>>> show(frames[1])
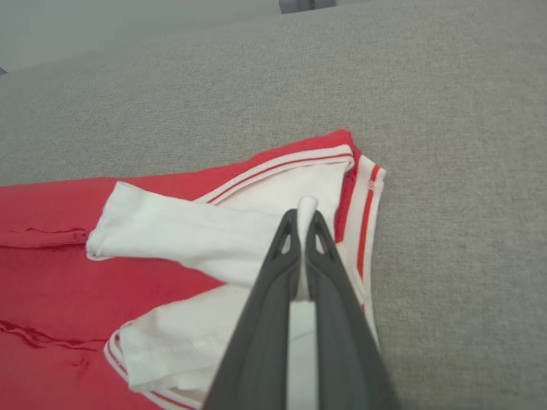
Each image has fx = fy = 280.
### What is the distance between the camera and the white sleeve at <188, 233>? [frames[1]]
Approximately 15 cm.

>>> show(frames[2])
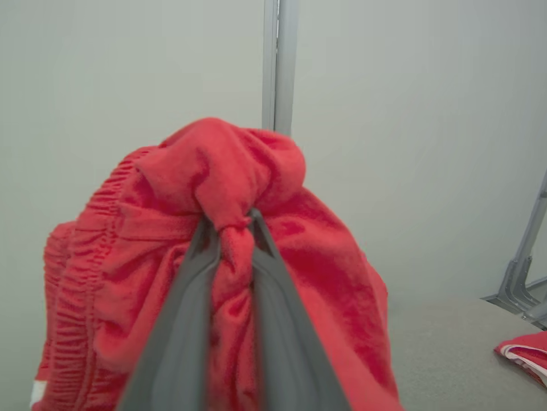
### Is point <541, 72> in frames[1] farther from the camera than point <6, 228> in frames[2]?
No.

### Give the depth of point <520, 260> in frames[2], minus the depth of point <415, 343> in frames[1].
94 cm.

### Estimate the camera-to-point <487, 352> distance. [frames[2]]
Approximately 53 cm.

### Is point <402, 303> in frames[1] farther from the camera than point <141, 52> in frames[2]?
No.

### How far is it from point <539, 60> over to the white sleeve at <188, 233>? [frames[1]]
Approximately 26 cm.

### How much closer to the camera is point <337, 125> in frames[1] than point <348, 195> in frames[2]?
53 cm.

